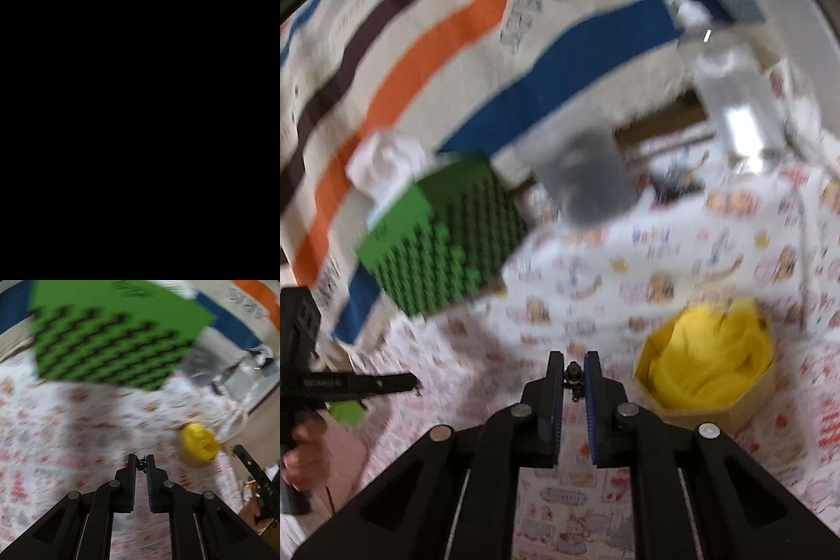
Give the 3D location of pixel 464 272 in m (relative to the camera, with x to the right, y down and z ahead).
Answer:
(-0.095, -0.008, 0.252)

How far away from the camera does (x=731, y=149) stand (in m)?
0.190

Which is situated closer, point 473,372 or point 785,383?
point 785,383

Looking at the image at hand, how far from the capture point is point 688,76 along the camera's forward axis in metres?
0.176

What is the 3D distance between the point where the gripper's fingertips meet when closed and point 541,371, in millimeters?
218

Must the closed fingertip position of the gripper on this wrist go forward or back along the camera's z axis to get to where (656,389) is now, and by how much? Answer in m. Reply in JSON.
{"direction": "forward", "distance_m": 0.064}

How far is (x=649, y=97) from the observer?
0.198m

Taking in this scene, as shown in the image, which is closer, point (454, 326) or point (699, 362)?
point (699, 362)

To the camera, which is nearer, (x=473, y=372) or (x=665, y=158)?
(x=665, y=158)

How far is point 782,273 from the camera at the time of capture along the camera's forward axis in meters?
0.182

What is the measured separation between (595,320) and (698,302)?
10.9cm

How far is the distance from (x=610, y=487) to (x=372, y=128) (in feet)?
1.667

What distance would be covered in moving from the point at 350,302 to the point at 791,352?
627 mm

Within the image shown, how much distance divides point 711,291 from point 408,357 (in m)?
0.515

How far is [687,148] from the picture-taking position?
24.6 cm

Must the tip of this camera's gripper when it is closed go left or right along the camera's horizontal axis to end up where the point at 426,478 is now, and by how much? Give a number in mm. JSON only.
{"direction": "left", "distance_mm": 41}

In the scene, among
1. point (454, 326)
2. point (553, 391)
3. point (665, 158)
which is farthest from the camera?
point (454, 326)

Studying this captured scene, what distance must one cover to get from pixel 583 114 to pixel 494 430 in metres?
0.218

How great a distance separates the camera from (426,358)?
426mm

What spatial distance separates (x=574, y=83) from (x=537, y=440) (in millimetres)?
292

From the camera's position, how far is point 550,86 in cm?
23.3

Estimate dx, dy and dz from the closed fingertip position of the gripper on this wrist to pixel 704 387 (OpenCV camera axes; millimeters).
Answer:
(105, 42, 44)

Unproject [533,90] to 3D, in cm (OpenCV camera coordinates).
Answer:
(-3.3, -21.7, 24.5)

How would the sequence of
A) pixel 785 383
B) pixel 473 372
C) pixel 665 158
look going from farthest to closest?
pixel 473 372 > pixel 665 158 > pixel 785 383

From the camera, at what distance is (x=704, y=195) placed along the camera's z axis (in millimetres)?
182

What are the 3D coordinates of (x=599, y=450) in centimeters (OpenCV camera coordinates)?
(1.1, 4.9, 6.4)

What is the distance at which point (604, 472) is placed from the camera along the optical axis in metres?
0.175
